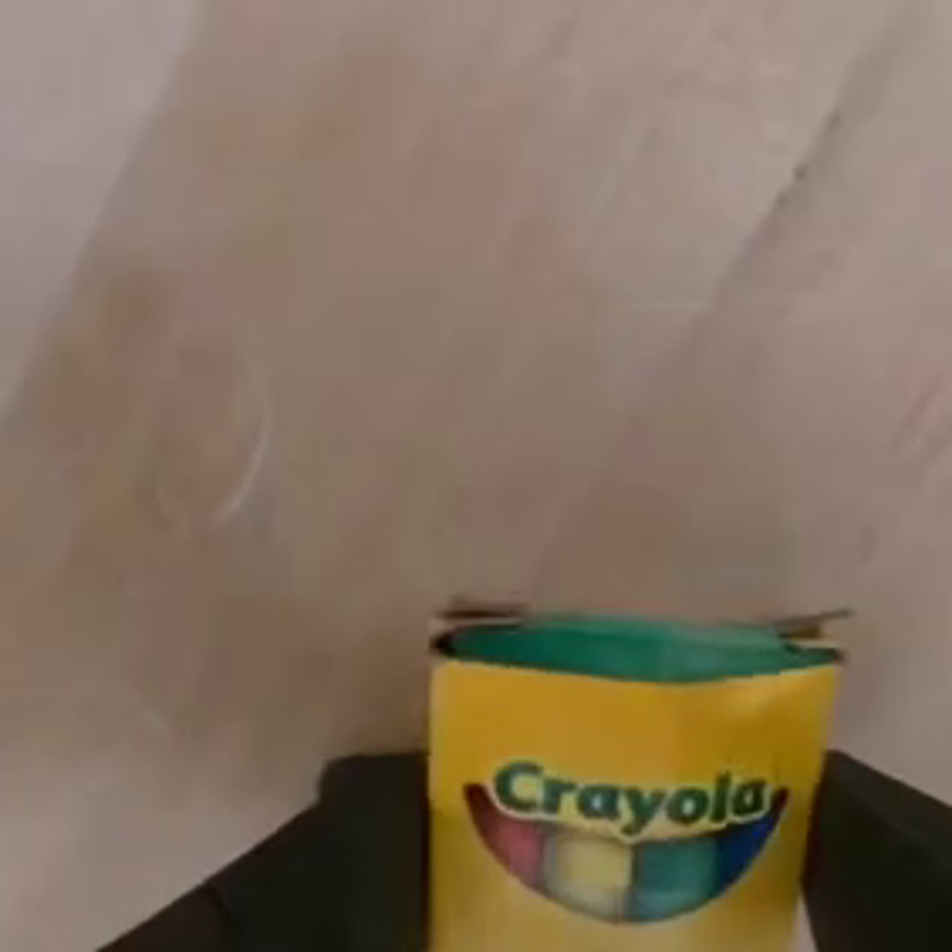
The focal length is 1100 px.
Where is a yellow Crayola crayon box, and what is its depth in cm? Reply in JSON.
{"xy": [626, 730], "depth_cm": 8.3}
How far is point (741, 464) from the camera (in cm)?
9.6
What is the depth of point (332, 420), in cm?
9.0
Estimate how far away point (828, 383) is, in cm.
9.5
